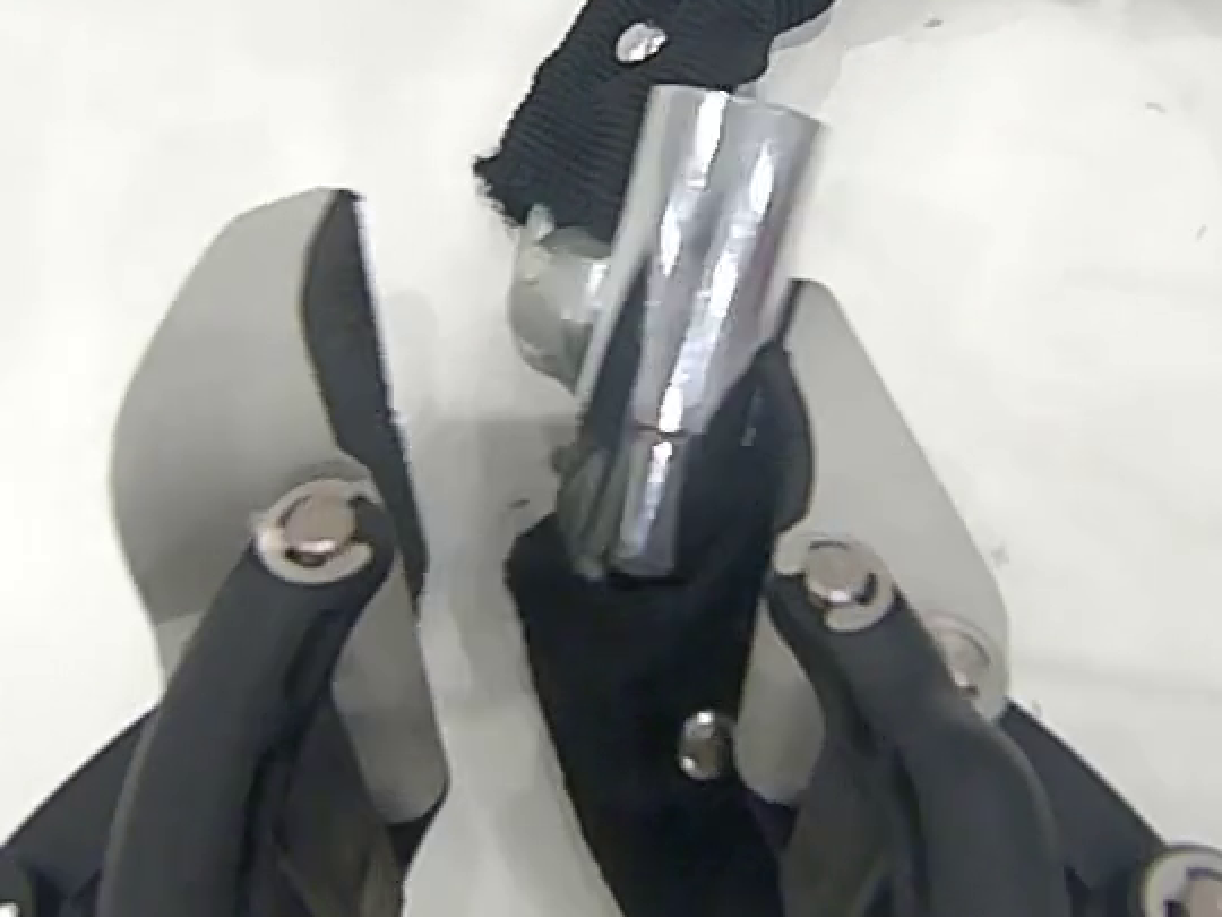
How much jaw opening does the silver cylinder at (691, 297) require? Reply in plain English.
Roughly 16 mm.

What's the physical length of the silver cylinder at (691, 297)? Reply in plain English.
I'd put the silver cylinder at (691, 297) at 48 mm.

